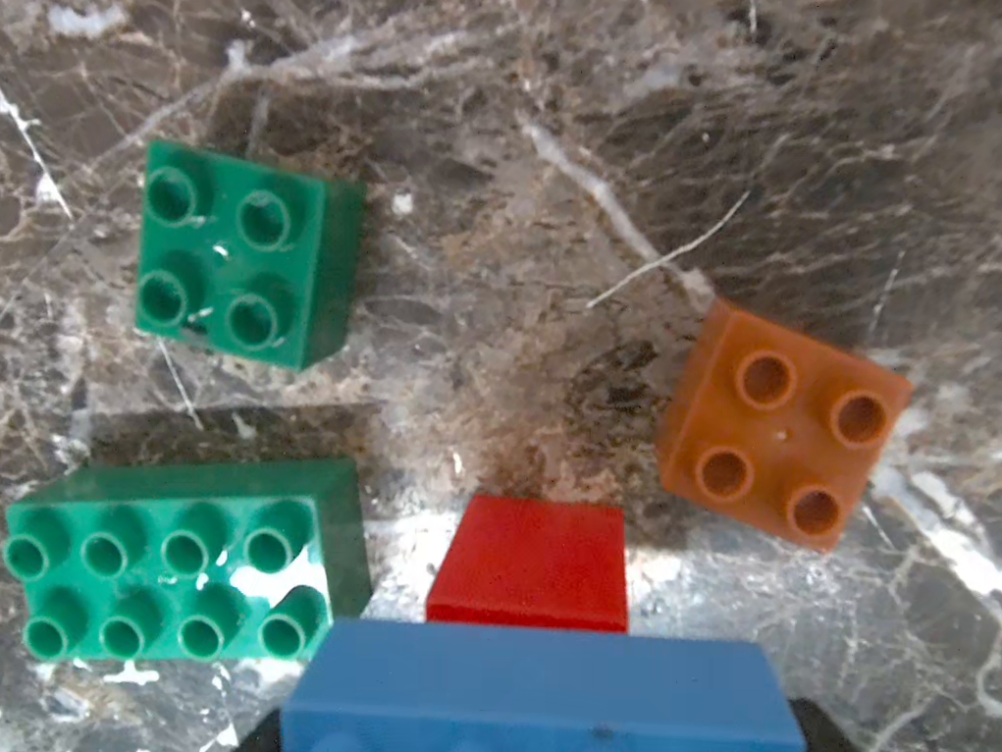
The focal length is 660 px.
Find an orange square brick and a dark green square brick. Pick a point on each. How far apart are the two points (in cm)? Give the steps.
Orange square brick: at (783, 413), depth: about 11.0 cm
Dark green square brick: at (246, 234), depth: about 10.9 cm
Gap in the image plane: about 9.3 cm
Depth gap = 11.0 - 10.9 = 0.1 cm
Distance = sqrt(gap in the image plane^2 + depth gap^2) = sqrt(9.3^2 + 0.1^2) = 9.3 cm
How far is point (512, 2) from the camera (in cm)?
12.0
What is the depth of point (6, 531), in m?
0.153
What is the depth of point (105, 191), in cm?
13.4
